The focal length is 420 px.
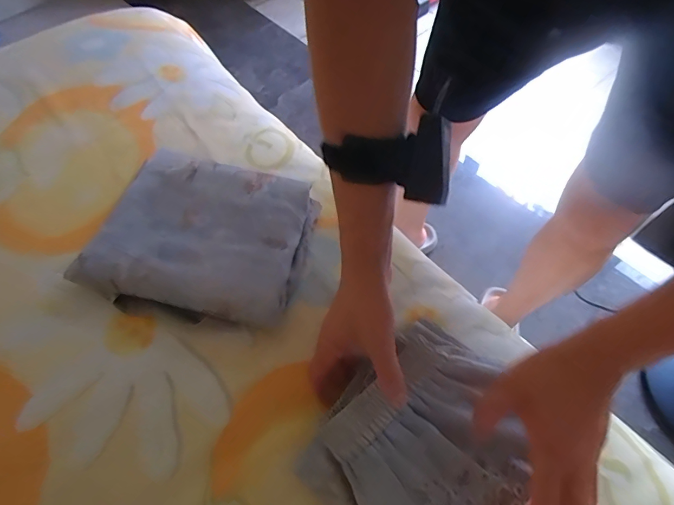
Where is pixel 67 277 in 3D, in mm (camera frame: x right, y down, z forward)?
(-316, 30, 488)

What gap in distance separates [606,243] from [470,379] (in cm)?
30.1

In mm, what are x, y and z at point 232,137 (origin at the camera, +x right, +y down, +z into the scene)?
(-162, -178, 644)

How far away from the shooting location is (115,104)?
667 millimetres

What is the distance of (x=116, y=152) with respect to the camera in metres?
0.62

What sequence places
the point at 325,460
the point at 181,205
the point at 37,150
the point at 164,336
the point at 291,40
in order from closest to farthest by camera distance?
the point at 325,460, the point at 164,336, the point at 181,205, the point at 37,150, the point at 291,40

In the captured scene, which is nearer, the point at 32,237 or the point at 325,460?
the point at 325,460

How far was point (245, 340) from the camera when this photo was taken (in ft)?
1.57

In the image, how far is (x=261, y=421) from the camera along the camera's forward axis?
0.44 m

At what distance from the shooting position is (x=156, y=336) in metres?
0.48

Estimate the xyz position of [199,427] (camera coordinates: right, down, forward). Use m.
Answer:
(-0.144, 0.183, 0.435)

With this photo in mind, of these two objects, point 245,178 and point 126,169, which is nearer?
point 245,178

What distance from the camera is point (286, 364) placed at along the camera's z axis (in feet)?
1.56

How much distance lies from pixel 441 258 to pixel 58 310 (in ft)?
2.67

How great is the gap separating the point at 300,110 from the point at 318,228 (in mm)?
848

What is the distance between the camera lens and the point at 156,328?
18.93 inches

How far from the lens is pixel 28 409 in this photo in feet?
1.46

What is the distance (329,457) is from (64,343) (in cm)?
34.4

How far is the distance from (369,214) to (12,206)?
503 millimetres

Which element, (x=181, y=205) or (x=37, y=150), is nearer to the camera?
(x=181, y=205)

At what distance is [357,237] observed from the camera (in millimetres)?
369

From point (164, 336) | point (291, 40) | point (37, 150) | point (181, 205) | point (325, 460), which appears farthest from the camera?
point (291, 40)

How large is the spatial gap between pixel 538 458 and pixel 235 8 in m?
1.86
